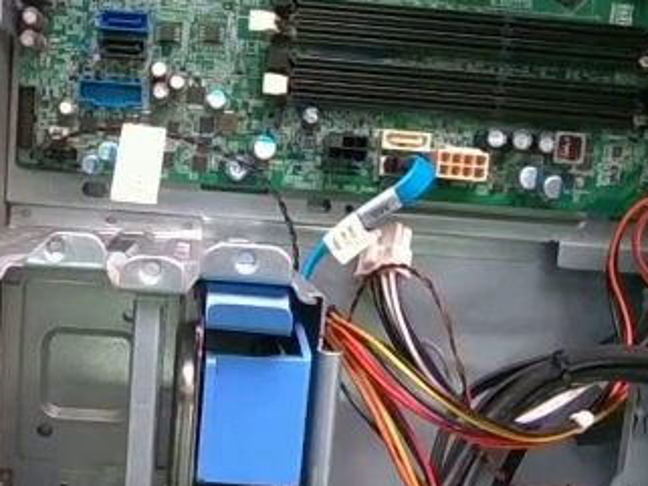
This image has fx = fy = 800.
Determine whether the point at 299,51 is positioned at a distance of less than 60 cm from the camera. Return a boolean.
=> true
Give the range difference of the point at 219,105 relative to the point at 319,444. Roughly is fine.
=> 11 cm
Can you tell me which is farther away, the point at 489,474 or the point at 180,265?
=> the point at 489,474
Estimate depth: the point at 618,301. Roughly is fine.
=> 30 cm
